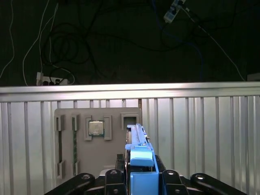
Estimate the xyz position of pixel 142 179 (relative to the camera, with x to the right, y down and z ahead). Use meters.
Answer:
(0.009, 0.058, 0.115)

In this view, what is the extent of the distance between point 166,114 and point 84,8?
117.4 centimetres

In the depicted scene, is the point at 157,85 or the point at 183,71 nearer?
the point at 157,85

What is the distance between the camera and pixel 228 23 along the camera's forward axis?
1268 millimetres

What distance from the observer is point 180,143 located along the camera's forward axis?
410mm

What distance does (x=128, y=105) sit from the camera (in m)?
0.40

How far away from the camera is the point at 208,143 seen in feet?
1.36

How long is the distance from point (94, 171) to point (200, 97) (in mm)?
324

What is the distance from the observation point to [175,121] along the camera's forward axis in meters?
0.41

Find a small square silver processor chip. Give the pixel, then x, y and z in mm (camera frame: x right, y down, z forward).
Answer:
(96,128), at (-78, 67, 377)

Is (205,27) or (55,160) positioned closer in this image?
(55,160)

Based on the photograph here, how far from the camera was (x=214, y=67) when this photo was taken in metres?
1.28

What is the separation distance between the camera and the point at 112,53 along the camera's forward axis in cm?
123.0

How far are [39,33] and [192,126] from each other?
1295mm

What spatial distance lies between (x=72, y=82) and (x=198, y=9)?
3.710 feet

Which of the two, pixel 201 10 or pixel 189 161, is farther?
pixel 201 10

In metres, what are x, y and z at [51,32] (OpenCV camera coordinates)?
(-0.601, -0.509, 1.210)

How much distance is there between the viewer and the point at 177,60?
49.57 inches
